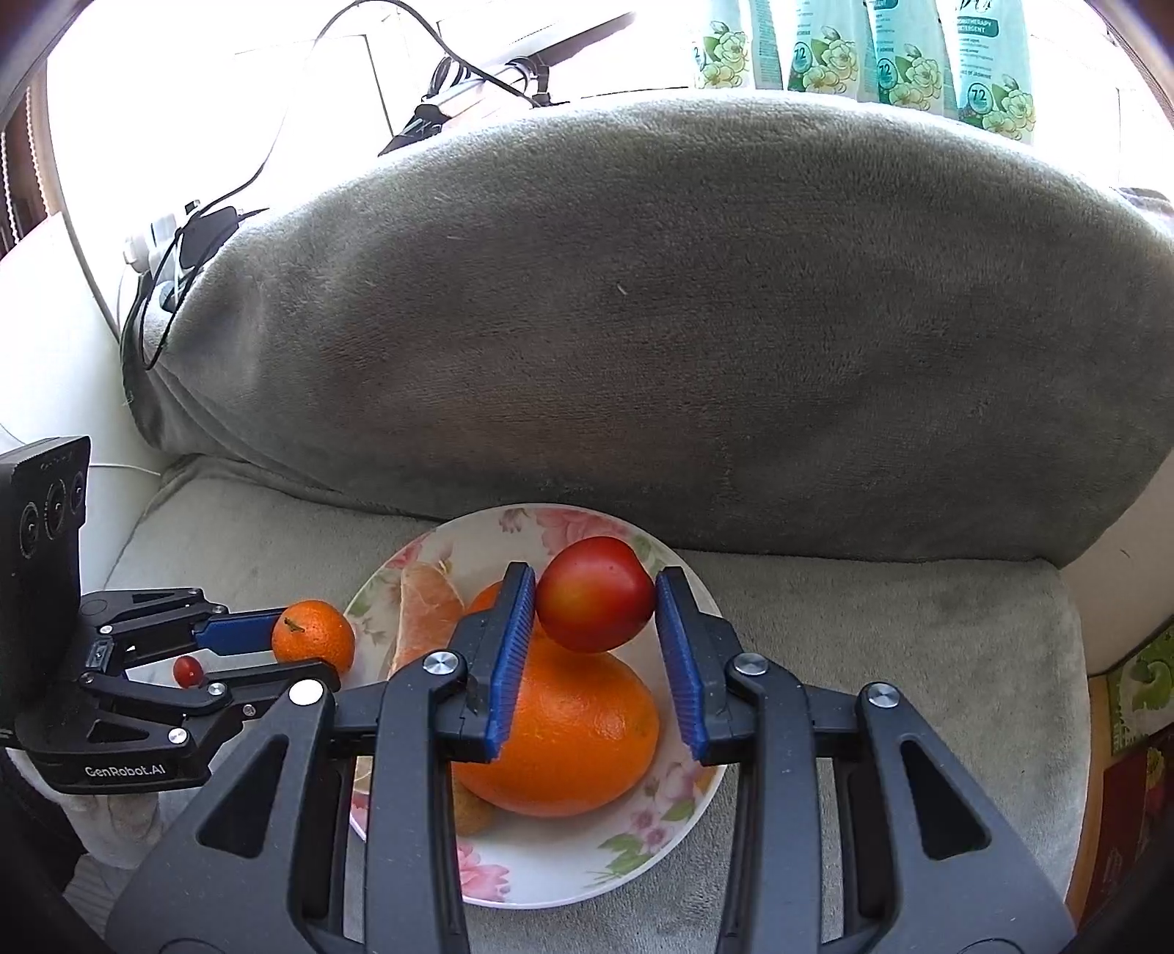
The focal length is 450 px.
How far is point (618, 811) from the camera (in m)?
0.126
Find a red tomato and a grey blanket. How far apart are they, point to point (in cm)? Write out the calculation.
Red tomato: pixel (596, 597), depth ≈ 11.2 cm
Grey blanket: pixel (768, 323), depth ≈ 12.1 cm
Offset in the image plane ≈ 9.1 cm
Depth offset = 12.1 − 11.2 = 0.9 cm
Distance = √(offset in the image plane² + depth offset²) = √(9.1² + 0.9²) = 9.1 cm
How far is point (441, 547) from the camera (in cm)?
21.3
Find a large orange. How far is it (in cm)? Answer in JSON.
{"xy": [585, 733], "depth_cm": 11.4}
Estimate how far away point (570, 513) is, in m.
0.210
